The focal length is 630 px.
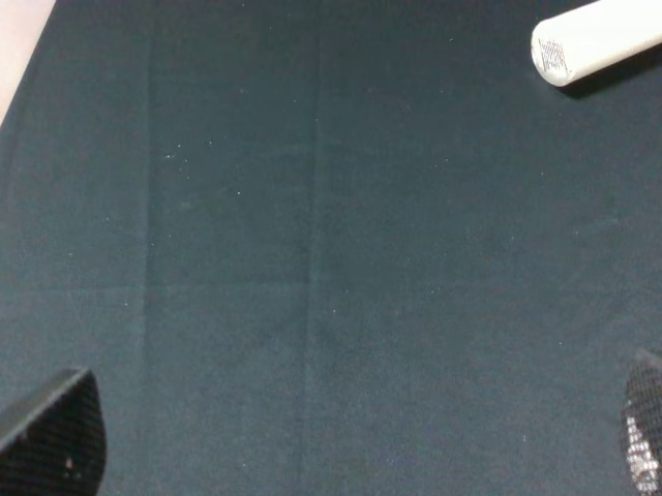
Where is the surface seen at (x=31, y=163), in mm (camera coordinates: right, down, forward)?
(-212, -57, 451)

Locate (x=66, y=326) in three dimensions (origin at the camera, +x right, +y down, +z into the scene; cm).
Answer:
(-16.0, 4.9, 38.5)

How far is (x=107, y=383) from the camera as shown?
0.366 m

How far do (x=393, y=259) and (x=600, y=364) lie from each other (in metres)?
0.137

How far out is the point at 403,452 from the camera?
346 mm

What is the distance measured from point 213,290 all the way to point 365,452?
0.136 metres

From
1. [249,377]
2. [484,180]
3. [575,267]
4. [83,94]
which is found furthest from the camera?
[83,94]

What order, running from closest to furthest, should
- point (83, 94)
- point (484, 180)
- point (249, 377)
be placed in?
point (249, 377)
point (484, 180)
point (83, 94)

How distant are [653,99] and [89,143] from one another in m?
0.425

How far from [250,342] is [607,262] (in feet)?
0.767

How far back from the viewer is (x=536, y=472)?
0.341 metres

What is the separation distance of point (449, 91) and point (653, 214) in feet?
0.563

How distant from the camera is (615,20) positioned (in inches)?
18.61

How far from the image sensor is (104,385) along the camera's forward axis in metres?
0.366

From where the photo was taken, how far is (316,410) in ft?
1.175

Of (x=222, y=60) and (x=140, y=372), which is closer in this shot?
(x=140, y=372)

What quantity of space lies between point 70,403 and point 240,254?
313 millimetres

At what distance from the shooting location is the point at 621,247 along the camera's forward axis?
0.416m

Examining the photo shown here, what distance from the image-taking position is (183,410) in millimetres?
358

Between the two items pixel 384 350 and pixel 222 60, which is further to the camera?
pixel 222 60

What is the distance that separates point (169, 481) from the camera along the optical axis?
338 millimetres

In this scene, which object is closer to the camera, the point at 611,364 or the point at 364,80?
the point at 611,364

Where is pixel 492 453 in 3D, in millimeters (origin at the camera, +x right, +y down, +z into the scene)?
(89, 114, 346)
